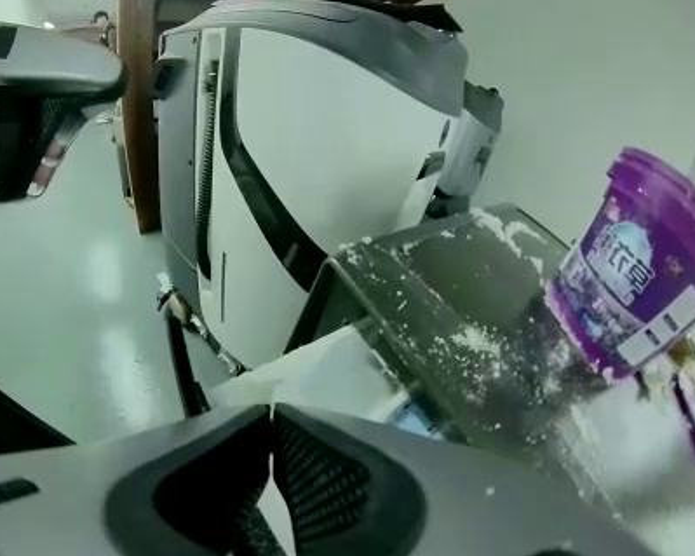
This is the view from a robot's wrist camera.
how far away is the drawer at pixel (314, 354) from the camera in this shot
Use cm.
17.4 cm

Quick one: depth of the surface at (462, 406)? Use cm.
13.1 cm

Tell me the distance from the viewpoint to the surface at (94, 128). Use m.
1.845 m

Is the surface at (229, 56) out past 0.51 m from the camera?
No

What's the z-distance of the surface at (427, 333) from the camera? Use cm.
16.0 cm

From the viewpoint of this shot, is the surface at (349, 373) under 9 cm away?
No

